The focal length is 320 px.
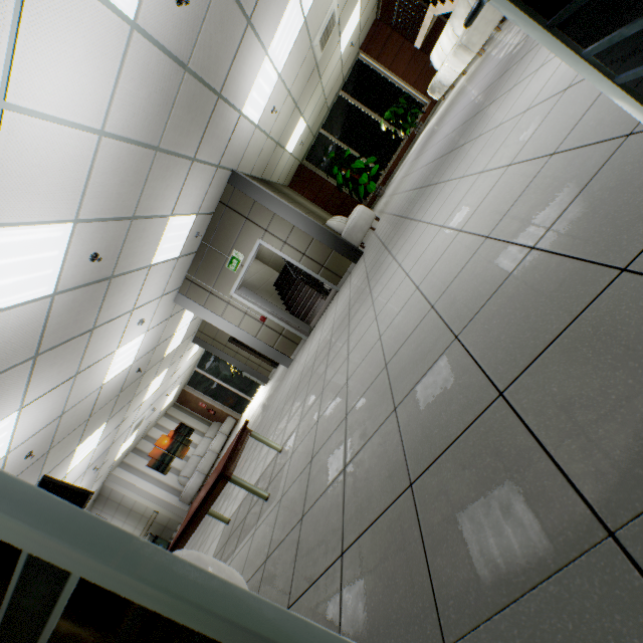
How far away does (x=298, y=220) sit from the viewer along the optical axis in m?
7.01

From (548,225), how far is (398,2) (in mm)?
12100

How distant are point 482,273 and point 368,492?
1.23 meters

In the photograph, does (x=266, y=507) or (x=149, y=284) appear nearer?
(x=266, y=507)

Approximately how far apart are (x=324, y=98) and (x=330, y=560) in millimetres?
12065

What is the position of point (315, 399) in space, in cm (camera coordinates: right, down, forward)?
(-6, 86, 354)

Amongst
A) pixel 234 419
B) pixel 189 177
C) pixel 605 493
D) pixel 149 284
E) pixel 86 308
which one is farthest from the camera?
pixel 234 419

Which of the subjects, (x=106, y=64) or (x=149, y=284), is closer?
(x=106, y=64)

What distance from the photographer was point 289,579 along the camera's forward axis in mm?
1750

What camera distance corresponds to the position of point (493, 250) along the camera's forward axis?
1.70m

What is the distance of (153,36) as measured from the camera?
318cm

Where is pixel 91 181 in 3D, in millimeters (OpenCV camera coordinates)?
(-2485, -1517, 3480)

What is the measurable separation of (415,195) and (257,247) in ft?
12.2

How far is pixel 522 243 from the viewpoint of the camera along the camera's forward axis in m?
1.48

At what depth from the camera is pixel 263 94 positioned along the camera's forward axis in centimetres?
615

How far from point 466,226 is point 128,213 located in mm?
4284

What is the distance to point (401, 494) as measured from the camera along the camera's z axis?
1279mm

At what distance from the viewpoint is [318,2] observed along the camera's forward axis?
6.12m

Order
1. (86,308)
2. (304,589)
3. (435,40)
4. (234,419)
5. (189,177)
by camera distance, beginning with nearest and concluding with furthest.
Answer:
(304,589) < (86,308) < (189,177) < (435,40) < (234,419)

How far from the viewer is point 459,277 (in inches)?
74.8

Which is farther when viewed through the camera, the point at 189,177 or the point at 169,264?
the point at 169,264

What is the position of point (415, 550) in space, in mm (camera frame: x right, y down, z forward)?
(308, 751, 1056)

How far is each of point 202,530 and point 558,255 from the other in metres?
7.14
